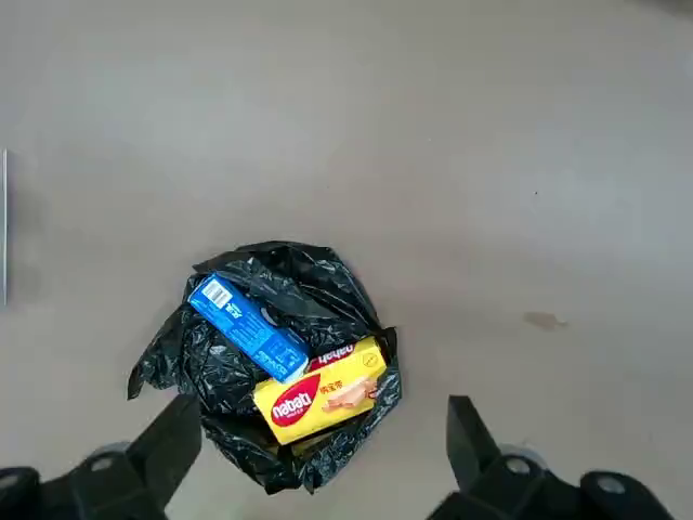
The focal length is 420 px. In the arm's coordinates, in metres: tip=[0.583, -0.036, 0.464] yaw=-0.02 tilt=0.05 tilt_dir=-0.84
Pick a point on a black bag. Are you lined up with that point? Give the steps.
Black bag: pixel (306, 289)
Going straight down, the gripper lands at: (337, 249)
Offset right in the image ≈ -0.045 m
Offset up in the image ≈ -0.053 m
Image right, in the arm's axes = (cos(yaw), sin(yaw)) = (cos(-0.02), sin(-0.02)) = (1.000, -0.020)
Image up, in the arm's axes = (-sin(yaw), cos(yaw)) = (0.020, 1.000)
Move = offset right · image right + offset up · image up = -0.045 · (1.000, -0.020) + (-0.053) · (0.020, 1.000) = (-0.046, -0.052) m
Target = tip + move = (0.583, -0.036) + (-0.046, -0.052) = (0.537, -0.088) m
Distance to move = √((-0.046)² + (-0.052)²) = 0.069 m
Lined up (within 0.02 m)? 0.069 ≥ 0.02, so no
